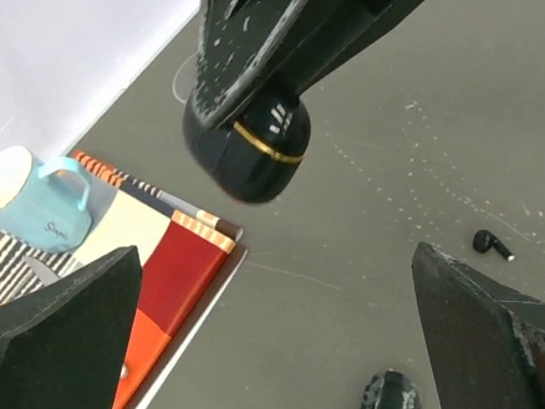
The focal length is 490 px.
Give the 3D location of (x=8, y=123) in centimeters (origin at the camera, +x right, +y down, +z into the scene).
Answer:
(-34.1, -10.4, 61.9)

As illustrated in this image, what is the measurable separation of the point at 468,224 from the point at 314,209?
138 millimetres

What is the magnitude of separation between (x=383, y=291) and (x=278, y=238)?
0.114 meters

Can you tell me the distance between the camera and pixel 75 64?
0.651 m

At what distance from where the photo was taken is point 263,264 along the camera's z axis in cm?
45.4

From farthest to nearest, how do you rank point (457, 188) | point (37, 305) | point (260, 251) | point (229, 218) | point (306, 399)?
point (229, 218)
point (260, 251)
point (457, 188)
point (306, 399)
point (37, 305)

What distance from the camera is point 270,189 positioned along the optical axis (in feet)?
0.571

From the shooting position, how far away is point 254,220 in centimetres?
48.4

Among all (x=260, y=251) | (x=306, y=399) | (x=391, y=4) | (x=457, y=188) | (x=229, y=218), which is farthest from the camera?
(x=229, y=218)

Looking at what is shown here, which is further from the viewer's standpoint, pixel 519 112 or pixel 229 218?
pixel 229 218

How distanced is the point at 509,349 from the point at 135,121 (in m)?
0.613

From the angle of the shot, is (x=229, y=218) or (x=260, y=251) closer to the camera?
(x=260, y=251)

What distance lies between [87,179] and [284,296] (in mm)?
241

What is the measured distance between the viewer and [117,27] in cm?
67.5

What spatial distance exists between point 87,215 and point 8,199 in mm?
98

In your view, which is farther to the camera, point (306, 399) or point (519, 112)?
point (519, 112)

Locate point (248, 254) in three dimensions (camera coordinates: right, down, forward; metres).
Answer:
(-0.023, 0.047, 0.466)

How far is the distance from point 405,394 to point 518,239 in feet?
0.499

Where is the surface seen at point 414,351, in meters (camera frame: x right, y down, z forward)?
(0.107, 0.110, 0.366)

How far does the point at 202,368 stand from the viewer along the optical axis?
0.423 metres

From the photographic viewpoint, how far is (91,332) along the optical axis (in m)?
0.114

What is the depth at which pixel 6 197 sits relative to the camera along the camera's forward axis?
1.530 ft

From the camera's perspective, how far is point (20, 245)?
0.585 metres
